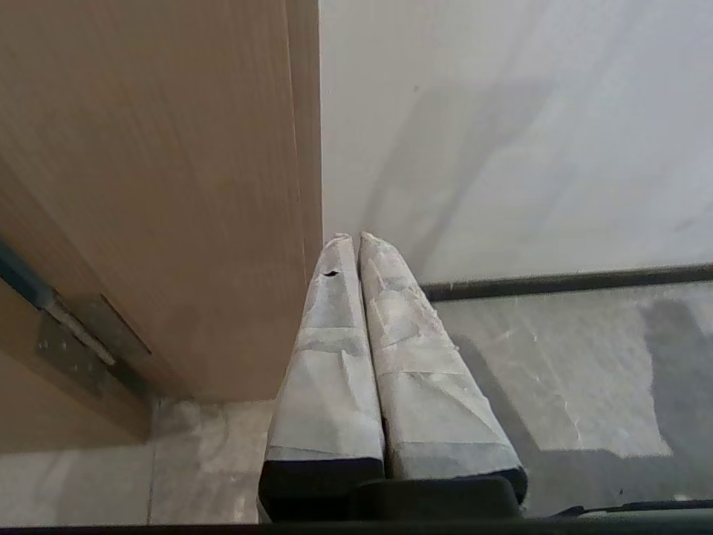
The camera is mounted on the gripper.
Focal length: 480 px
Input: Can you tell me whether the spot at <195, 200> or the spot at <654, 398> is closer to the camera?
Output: spot at <195, 200>
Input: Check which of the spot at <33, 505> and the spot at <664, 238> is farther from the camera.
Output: spot at <664, 238>
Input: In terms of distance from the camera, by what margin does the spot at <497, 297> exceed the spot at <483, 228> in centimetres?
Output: 17.0
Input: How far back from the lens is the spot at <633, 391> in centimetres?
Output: 78.9
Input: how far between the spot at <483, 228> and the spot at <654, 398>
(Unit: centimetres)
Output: 39.3
